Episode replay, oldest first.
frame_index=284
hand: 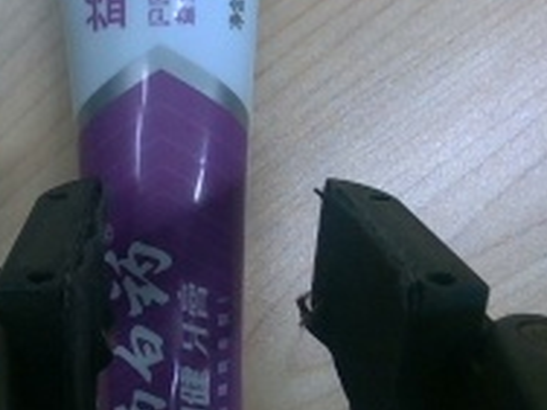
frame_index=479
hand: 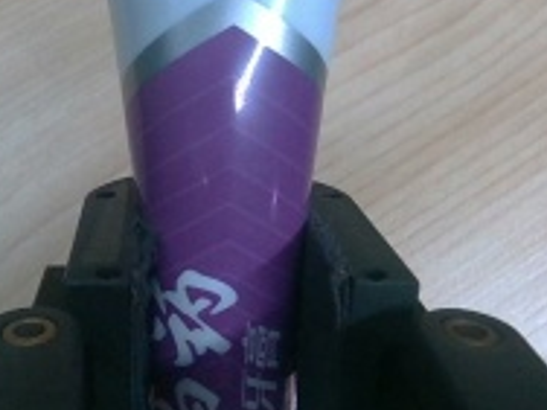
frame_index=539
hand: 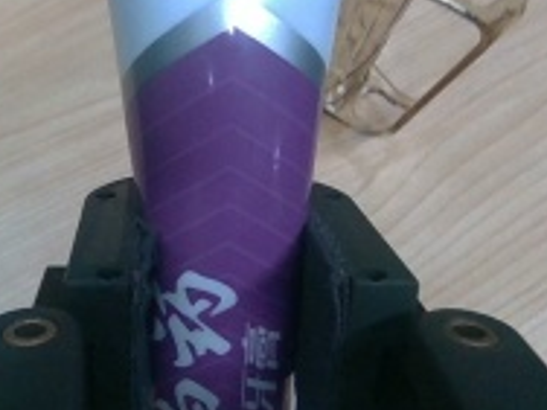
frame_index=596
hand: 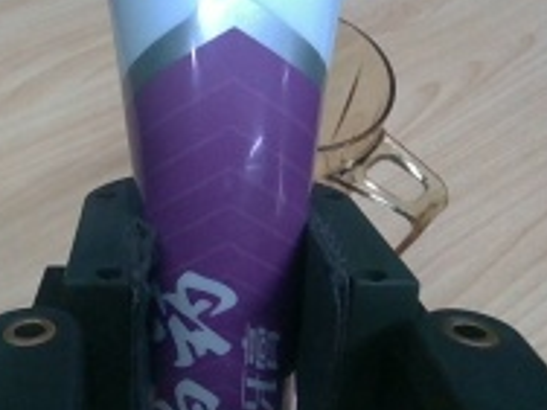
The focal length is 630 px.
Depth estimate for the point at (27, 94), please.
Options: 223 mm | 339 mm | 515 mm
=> 339 mm
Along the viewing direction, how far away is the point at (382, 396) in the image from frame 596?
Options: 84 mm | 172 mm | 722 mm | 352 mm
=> 84 mm
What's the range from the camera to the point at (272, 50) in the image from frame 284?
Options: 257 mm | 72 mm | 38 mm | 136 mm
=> 136 mm
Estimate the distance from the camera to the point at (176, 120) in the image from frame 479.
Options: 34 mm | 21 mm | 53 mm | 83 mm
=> 83 mm
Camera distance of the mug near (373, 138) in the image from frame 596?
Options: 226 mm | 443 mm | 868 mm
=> 226 mm
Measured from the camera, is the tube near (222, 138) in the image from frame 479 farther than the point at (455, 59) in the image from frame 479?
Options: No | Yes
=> No
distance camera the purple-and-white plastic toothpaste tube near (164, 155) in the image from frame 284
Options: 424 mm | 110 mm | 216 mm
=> 110 mm
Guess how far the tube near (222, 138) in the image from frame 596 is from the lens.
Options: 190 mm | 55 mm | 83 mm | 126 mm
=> 83 mm
